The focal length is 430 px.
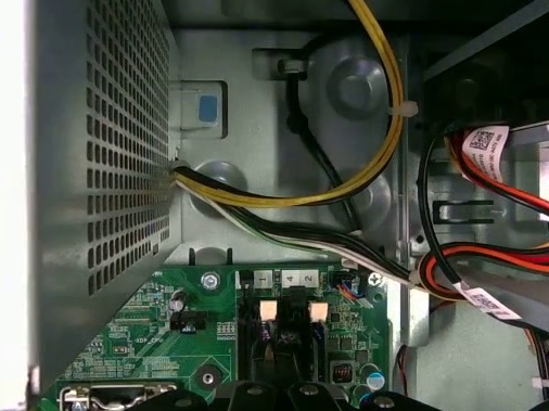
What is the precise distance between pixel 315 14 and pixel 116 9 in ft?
0.385

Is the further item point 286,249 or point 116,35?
point 286,249

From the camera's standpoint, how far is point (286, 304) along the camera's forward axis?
0.594 ft

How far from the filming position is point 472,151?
0.467 feet

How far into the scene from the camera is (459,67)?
0.169 meters

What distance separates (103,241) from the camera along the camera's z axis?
72 mm

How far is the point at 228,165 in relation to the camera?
0.199 meters

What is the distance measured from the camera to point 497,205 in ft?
0.676

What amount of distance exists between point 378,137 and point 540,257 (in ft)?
0.292

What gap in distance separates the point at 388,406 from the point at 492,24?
0.541 ft

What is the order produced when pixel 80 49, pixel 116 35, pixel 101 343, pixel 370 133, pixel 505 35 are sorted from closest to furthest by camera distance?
pixel 80 49, pixel 116 35, pixel 505 35, pixel 101 343, pixel 370 133

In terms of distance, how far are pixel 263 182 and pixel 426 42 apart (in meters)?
0.100

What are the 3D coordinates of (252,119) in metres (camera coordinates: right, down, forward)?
(-0.011, -0.040, 0.199)

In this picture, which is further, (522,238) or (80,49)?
(522,238)

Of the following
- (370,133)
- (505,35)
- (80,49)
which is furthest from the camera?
(370,133)

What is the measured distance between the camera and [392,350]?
0.207m

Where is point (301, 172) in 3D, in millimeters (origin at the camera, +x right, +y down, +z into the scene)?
(12, -15, 202)

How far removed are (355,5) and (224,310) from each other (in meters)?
0.131

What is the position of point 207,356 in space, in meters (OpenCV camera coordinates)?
(-0.030, 0.067, 0.190)

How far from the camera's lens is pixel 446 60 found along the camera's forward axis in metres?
0.179

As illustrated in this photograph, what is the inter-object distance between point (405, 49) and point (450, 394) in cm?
16.9

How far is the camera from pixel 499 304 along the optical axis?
4.72 inches

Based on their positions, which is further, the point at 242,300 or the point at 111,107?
the point at 242,300
